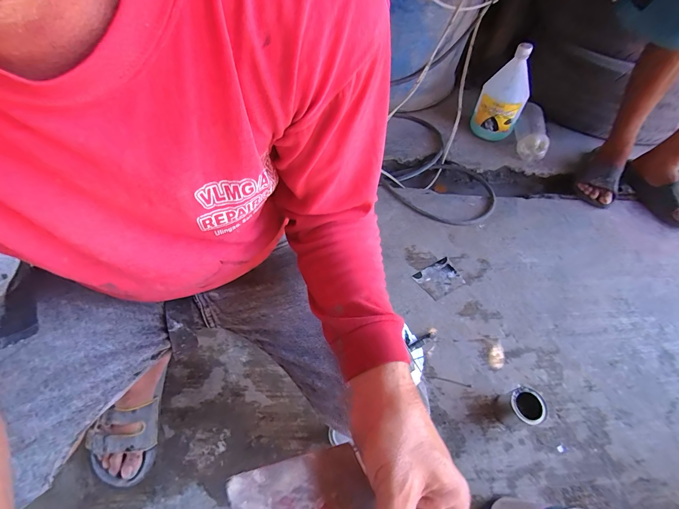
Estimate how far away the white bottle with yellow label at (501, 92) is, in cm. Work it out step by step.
Edge pixels: (529, 43), (482, 139)
Real size ≈ 36.2 cm
Apparent size = √((529 − 482)² + (139 − 43)²) = 107 px
Focal length ≈ 320 px
Depth = focal length × real size / apparent size = 320 × 36.2 / 107 = 108.3 cm
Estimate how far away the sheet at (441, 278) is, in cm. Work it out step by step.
Edge pixels: (422, 288), (456, 269)
Real size ≈ 10.3 cm
Apparent size = √((456 − 422)² + (288 − 269)²) = 39 px
Depth = focal length × real size / apparent size = 320 × 10.3 / 39 = 84.5 cm
